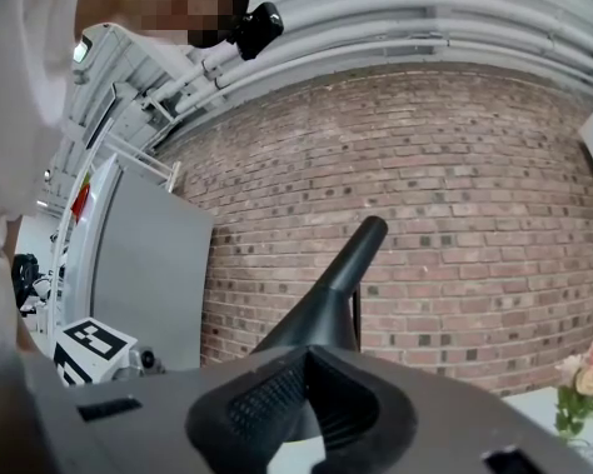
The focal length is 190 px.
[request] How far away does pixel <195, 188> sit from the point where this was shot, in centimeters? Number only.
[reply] 124.0
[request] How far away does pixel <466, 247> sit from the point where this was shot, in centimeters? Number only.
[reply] 52.6
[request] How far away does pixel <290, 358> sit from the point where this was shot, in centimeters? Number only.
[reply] 9.3
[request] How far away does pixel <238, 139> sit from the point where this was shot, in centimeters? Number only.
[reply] 119.5
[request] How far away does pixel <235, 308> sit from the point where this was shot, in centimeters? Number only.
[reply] 83.8
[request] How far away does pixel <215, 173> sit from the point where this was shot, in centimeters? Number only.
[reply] 118.3
